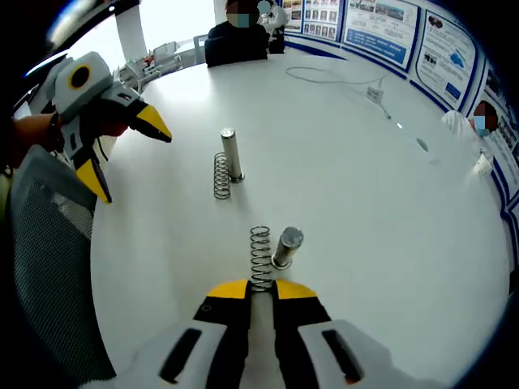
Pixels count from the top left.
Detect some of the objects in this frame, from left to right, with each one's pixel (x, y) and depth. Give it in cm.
- metal pin: [228, 135]; 12.4 cm
- metal pin: [291, 239]; 8.0 cm

